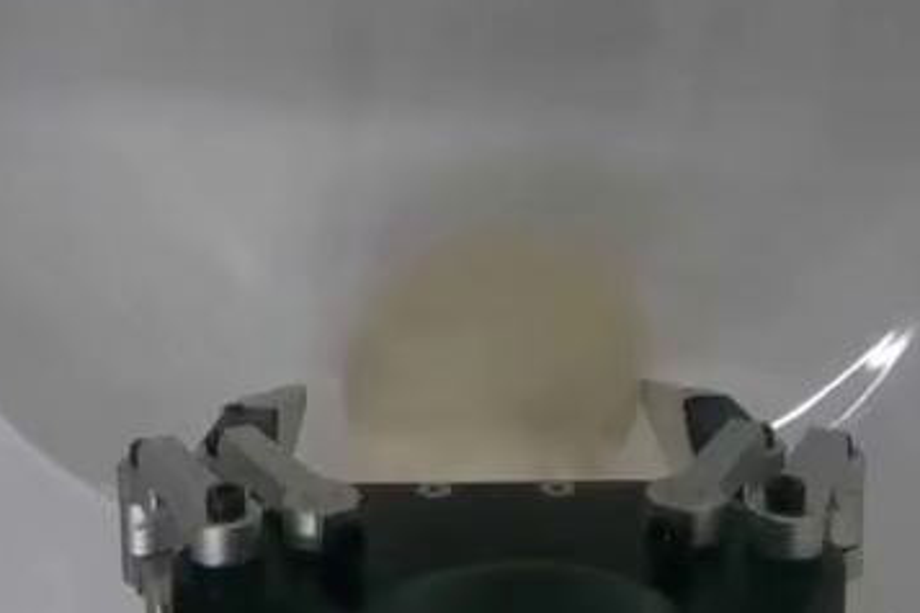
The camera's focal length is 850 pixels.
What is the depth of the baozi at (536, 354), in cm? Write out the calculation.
Actual size ≈ 8.4 cm
Edge pixels: (346, 354), (642, 354)
Apparent size = 642 - 346 = 296 px
Distance = focal length · actual size / apparent size = 850 · 8.4 / 296 = 24.1 cm
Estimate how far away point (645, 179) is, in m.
0.235
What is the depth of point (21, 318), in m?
0.226
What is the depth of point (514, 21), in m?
0.226
